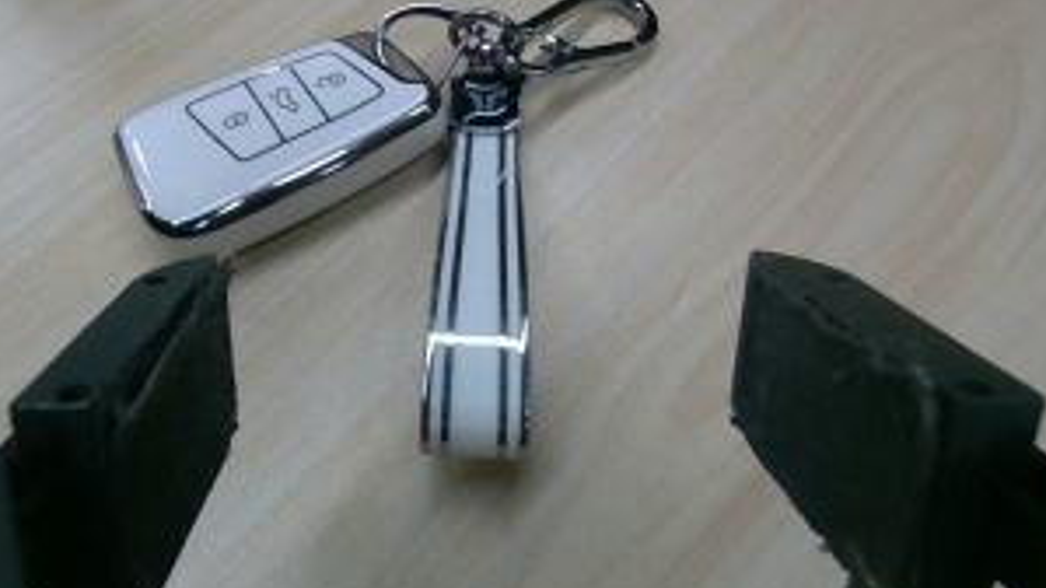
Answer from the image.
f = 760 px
(1) the depth at the white car key fob at <253, 148>? (in centimeters) Return JSON.
Solution: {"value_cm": 15.2}
(2) How long is the white car key fob at <253, 148> from one end to the other? (in centimeters) Return JSON.
Solution: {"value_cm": 6.3}
